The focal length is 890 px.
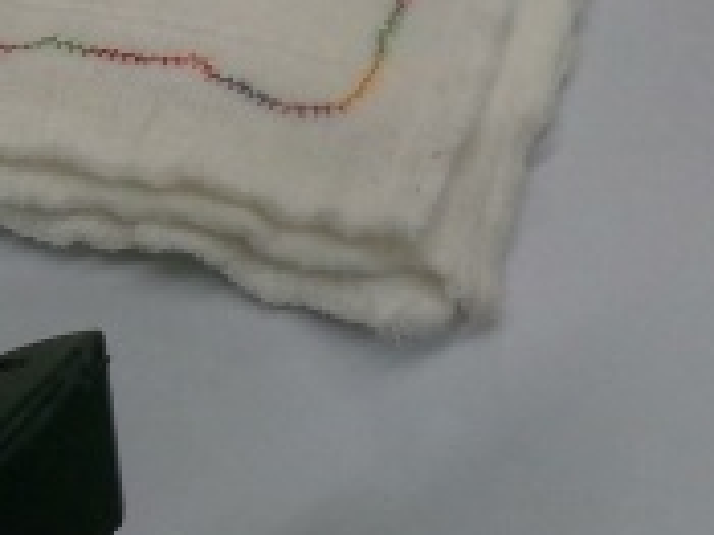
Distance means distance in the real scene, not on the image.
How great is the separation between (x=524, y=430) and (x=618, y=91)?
0.096 meters

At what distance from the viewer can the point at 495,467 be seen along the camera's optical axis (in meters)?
0.148

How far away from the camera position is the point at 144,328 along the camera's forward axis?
16.1cm

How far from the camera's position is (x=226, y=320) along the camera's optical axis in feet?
0.534

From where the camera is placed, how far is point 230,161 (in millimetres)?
169

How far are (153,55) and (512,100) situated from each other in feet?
0.252

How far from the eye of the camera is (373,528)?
0.458 ft

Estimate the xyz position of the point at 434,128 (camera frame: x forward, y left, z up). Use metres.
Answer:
(0.181, -0.016, 0.028)

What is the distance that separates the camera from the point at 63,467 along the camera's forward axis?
0.083 meters

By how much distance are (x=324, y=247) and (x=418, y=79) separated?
0.159 feet

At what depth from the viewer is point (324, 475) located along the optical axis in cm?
14.5

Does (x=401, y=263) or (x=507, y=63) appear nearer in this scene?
(x=401, y=263)

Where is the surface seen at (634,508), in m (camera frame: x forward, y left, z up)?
(0.144, -0.047, -0.040)

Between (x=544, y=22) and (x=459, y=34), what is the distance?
2.5cm

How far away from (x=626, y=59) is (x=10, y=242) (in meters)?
0.147

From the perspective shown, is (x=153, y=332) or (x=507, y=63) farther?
(x=507, y=63)

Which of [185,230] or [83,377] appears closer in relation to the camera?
[83,377]

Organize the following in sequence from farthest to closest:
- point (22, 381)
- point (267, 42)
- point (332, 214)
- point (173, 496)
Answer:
point (267, 42) > point (332, 214) > point (173, 496) > point (22, 381)

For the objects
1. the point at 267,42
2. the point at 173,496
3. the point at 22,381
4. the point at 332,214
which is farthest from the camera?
the point at 267,42

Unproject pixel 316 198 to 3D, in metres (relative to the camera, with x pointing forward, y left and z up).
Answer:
(0.165, 0.007, 0.013)

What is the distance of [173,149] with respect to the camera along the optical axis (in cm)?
17.0

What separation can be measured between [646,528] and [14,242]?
12.5 centimetres

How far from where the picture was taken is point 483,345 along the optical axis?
0.163m
